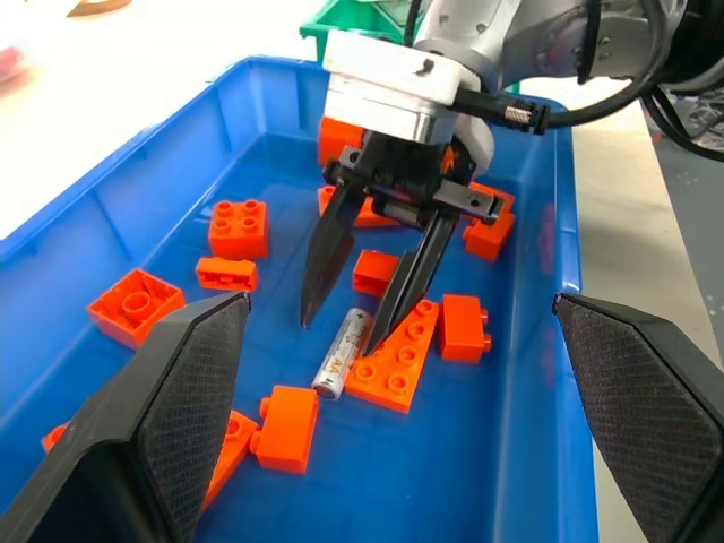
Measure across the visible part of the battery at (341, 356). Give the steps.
Actual size ≈ 4.8 cm
Opposite edges: (322, 397), (364, 310)
Apparent size = √((364 − 322)² + (397 − 310)²) = 97 px
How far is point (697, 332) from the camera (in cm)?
24.5
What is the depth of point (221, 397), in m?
0.08
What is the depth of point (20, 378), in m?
0.19
